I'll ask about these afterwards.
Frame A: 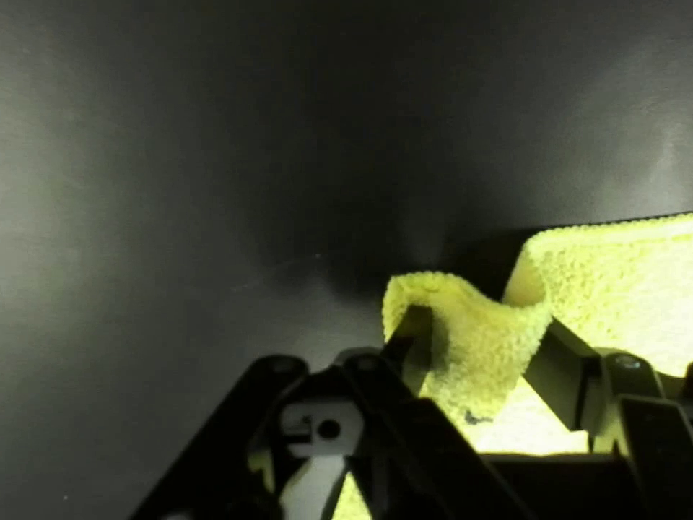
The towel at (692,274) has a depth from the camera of 15.5 cm.
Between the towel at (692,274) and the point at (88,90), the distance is 17.8 cm.
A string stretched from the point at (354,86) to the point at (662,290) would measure 11.1 cm.
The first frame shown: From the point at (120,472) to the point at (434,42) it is 17.1 cm.
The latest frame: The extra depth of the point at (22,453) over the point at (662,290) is 2.5 cm.
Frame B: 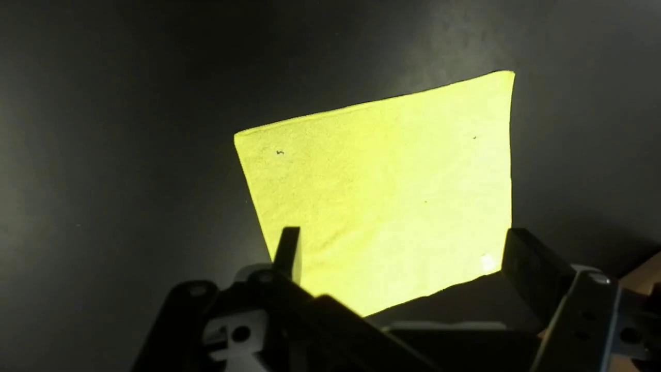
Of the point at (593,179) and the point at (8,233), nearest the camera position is the point at (8,233).
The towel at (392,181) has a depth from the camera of 49.8 cm.
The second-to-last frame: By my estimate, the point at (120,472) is 18.7 cm from the camera.
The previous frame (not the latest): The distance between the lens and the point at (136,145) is 14.4 cm.
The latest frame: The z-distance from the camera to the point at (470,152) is 51.5 cm.
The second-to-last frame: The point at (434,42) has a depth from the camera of 13.5 cm.
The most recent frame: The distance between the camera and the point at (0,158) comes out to 36.6 cm.
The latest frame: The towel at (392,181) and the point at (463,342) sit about 41.3 cm from each other.
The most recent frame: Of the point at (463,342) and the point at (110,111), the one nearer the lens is the point at (463,342).
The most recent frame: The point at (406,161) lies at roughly 49.2 cm from the camera.
